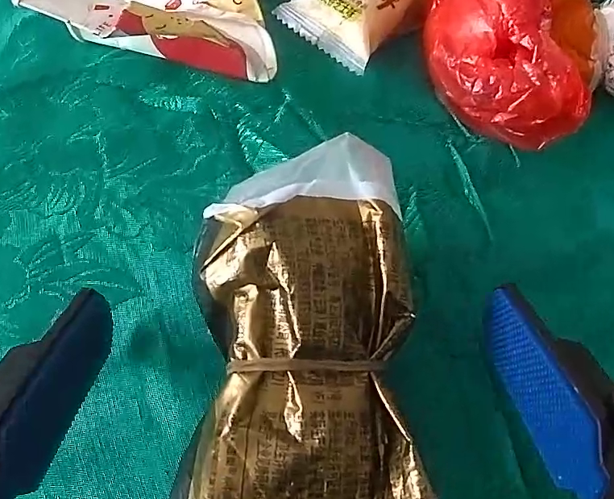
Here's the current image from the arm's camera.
the point at [384, 299] depth from viewpoint ... 4.0 in.
the point at [61, 33] depth from viewpoint ... 6.7 in.
direct distance the point at [296, 163]–the point at [212, 478] ... 2.8 in.
estimated 3D distance, the point at [61, 33] to the point at [39, 312] ... 4.7 in.
the point at [444, 93] ↔ the point at [384, 299] distance ... 3.4 in.
